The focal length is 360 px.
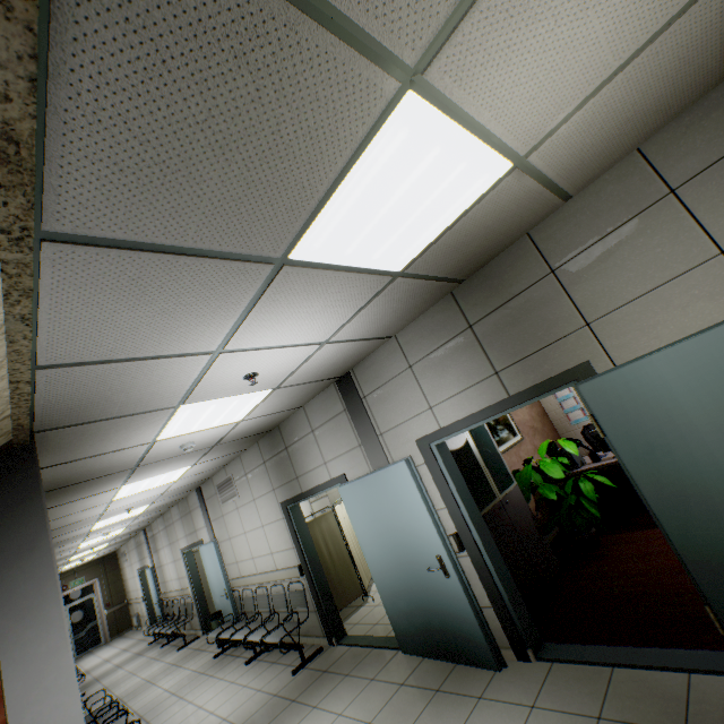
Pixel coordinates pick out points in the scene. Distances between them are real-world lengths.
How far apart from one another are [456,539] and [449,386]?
1.56 meters

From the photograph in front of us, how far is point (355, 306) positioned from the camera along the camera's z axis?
284 centimetres

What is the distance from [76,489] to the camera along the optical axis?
432 cm

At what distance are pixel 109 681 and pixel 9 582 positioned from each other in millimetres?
10371

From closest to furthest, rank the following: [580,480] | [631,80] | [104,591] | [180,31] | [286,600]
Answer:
[180,31] < [631,80] < [580,480] < [286,600] < [104,591]

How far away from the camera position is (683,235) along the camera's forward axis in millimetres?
2299

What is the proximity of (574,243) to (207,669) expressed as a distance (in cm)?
895

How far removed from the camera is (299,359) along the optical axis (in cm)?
341

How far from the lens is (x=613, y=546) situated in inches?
181

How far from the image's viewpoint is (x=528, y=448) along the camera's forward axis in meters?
6.54

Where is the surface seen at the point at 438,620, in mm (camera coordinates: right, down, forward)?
(796, 2693, 3771)

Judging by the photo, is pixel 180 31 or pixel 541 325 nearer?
pixel 180 31

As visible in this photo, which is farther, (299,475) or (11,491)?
(299,475)

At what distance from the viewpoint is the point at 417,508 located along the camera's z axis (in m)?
3.76

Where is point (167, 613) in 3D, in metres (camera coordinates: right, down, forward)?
(-5.99, 7.77, 11.18)

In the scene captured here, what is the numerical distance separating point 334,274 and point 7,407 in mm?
1928

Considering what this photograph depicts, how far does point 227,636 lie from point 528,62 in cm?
854

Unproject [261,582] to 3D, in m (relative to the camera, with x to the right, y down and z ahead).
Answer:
(-1.86, 4.09, 6.72)

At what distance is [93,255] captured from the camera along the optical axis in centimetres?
140

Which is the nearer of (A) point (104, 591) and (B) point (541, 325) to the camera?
(B) point (541, 325)

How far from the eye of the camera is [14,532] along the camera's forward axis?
2.24 metres

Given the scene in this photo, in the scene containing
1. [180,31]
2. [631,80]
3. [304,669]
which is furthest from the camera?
[304,669]

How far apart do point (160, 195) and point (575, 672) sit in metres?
4.30
